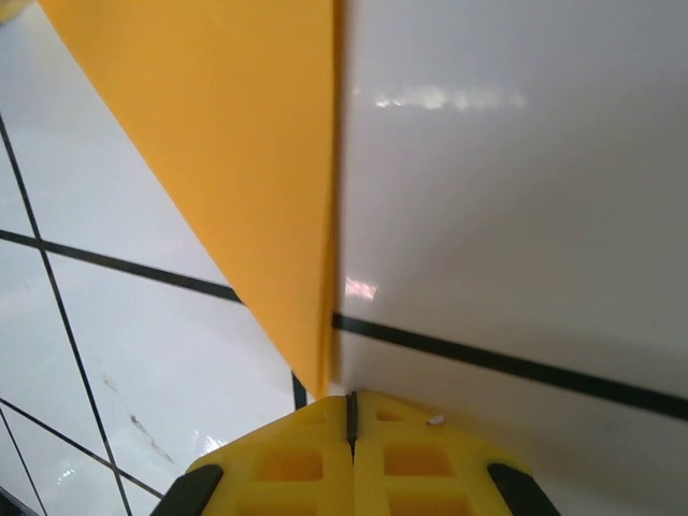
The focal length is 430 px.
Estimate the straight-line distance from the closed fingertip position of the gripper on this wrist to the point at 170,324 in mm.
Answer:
59

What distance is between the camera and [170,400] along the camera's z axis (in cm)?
13.4

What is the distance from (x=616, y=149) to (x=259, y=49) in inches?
2.27

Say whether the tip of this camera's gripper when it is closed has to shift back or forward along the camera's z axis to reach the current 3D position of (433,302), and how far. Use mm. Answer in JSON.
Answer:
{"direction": "back", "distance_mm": 18}

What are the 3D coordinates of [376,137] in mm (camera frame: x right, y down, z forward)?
(5, -20, 69)

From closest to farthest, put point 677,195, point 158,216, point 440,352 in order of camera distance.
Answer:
point 677,195 → point 440,352 → point 158,216

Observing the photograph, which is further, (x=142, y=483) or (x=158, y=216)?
(x=142, y=483)

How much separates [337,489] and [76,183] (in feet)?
0.35

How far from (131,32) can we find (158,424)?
119mm

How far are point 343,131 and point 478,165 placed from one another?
23 millimetres

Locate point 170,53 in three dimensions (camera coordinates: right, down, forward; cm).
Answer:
(-3.4, -4.1, 8.3)

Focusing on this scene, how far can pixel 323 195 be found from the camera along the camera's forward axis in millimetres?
78

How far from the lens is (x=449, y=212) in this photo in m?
0.07

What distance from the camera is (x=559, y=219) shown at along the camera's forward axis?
61 mm

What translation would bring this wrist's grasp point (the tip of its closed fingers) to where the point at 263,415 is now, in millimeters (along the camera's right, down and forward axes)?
(-23, 6, 20)

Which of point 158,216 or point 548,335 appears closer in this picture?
point 548,335

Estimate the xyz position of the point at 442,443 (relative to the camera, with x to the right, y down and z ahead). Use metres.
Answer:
(0.016, 0.030, 0.069)

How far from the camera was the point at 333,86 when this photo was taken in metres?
0.07

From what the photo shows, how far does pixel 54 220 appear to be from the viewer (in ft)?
0.42

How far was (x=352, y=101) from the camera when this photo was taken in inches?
2.72

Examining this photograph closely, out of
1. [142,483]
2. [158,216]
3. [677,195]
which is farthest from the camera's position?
[142,483]

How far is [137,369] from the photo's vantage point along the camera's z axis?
137mm

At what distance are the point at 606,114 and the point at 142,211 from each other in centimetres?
9.9

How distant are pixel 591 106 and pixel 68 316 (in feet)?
0.53

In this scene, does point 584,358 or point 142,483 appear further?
point 142,483

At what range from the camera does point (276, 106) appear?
75 millimetres

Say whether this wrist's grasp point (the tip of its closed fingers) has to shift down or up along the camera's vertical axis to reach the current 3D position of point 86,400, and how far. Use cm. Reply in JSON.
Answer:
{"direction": "down", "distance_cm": 2.0}
